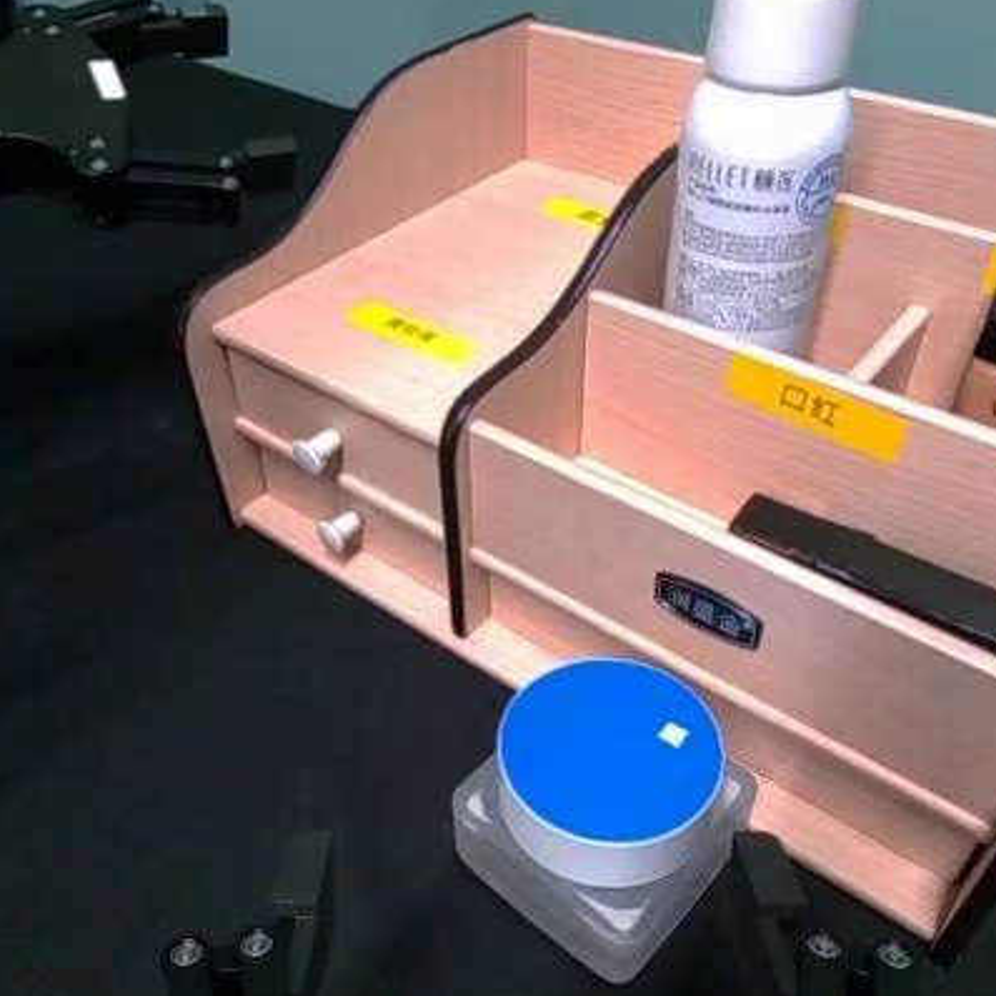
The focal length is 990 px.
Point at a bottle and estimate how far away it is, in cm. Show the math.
Location: (769, 121)
Endpoints: (683, 125), (841, 155)
Apparent size = √((841 - 683)² + (155 - 125)²) = 161 px
True size ≈ 4.1 cm
Depth = focal length · true size / apparent size = 990 · 4.1 / 161 = 25.2 cm
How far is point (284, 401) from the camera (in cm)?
33.2
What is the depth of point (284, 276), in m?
0.347
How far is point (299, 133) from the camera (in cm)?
68.4
